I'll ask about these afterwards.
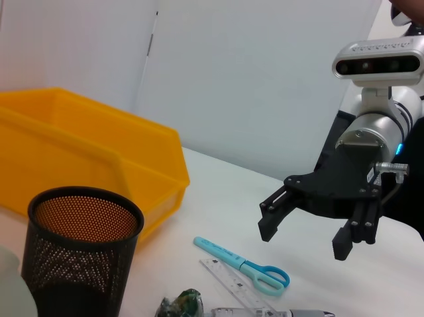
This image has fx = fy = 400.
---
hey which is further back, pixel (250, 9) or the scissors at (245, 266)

Pixel (250, 9).

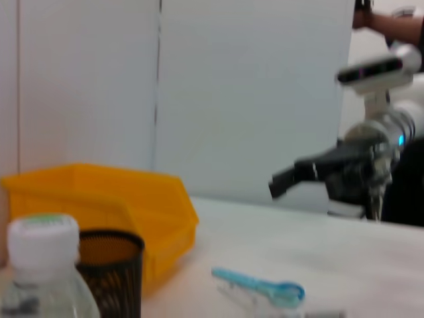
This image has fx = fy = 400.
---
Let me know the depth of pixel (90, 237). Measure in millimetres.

Roughly 394 mm.

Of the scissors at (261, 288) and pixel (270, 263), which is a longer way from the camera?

Pixel (270, 263).

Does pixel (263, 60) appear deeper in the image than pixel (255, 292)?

Yes.

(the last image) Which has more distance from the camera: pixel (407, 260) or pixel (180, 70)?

Pixel (180, 70).

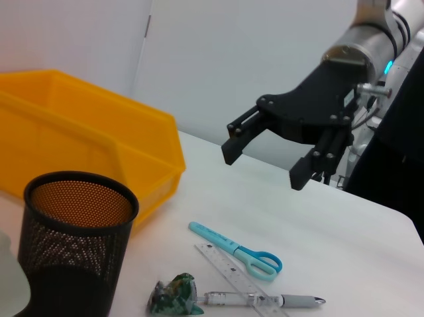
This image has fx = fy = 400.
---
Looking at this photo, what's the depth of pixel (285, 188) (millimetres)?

Roughly 713 mm.

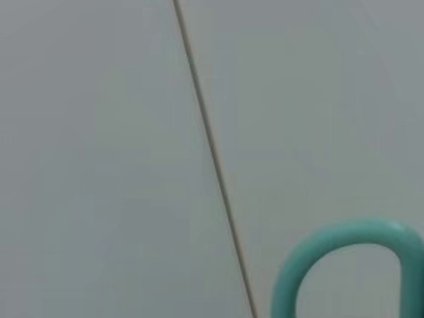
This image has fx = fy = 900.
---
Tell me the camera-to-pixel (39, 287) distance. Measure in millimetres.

Roughly 438 mm.

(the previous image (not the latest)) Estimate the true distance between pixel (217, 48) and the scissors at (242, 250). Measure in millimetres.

Roughly 453 mm.

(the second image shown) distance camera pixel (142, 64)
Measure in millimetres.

Roughly 827 mm.

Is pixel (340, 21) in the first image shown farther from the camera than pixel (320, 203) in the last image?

Yes.

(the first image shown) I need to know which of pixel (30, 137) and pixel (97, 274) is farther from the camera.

Pixel (30, 137).

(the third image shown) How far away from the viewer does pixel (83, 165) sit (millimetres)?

Roughly 404 mm.

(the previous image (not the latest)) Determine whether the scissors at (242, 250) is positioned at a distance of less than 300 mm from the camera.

No.

